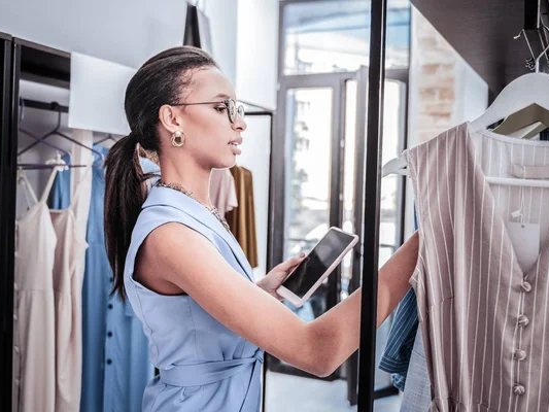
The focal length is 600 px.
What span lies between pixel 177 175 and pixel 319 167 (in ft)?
11.1

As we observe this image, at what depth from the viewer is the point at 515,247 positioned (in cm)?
101

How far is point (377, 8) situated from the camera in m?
0.80

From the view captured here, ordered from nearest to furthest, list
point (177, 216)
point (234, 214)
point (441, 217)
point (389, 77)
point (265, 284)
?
point (441, 217)
point (177, 216)
point (265, 284)
point (234, 214)
point (389, 77)

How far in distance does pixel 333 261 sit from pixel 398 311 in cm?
15

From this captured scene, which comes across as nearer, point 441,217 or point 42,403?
point 441,217

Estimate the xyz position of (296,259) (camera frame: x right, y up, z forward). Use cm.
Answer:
(5, -12, 133)

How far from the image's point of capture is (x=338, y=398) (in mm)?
4105

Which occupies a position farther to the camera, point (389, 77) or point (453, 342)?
point (389, 77)

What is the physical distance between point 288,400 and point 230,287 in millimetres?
3163

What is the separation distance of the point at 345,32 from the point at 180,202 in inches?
152

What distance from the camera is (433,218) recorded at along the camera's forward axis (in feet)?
3.05

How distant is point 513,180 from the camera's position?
3.33 feet

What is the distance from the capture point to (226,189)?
291 cm

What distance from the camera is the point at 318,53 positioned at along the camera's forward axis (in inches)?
188

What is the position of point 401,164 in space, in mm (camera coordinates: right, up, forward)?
(212, 70, 1005)

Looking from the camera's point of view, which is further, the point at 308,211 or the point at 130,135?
the point at 308,211

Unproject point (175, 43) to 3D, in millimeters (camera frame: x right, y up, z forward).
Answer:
(-579, 950, 3505)

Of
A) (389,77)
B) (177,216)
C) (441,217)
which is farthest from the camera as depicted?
(389,77)

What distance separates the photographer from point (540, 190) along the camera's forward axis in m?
1.03

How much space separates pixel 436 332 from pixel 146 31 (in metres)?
2.82

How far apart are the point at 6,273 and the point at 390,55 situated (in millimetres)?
3482

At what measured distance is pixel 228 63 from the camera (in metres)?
2.80
